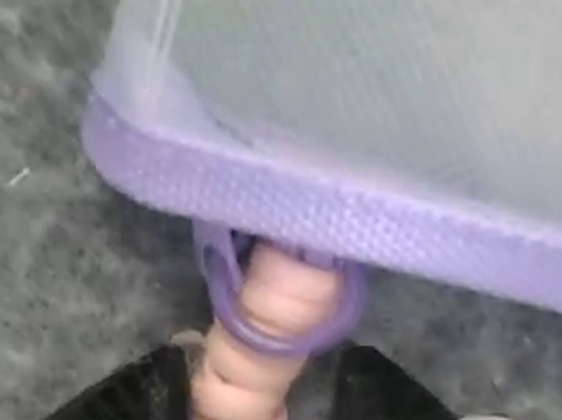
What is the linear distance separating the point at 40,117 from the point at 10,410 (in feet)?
0.170

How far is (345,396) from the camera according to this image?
0.113 m

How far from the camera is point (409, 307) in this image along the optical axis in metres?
0.124

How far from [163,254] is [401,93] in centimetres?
4.4

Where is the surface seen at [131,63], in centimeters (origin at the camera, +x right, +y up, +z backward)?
(-2.2, 2.2, -10.9)

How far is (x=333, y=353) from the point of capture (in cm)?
12.5

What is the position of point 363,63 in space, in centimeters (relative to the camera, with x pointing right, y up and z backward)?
(1.2, 2.2, -11.2)

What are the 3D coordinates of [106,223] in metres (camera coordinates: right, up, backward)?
(-0.028, -0.002, -0.116)

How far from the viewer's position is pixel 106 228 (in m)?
0.116

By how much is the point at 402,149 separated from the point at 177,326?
46 millimetres

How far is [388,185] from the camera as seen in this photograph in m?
0.117

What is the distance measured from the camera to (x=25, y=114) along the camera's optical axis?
0.111m

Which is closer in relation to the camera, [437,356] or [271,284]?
[271,284]

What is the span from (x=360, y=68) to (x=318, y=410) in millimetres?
58

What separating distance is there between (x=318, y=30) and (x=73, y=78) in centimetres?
3.7

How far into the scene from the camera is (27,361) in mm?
123

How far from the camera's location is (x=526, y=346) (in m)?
0.127

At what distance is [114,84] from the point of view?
0.110 metres
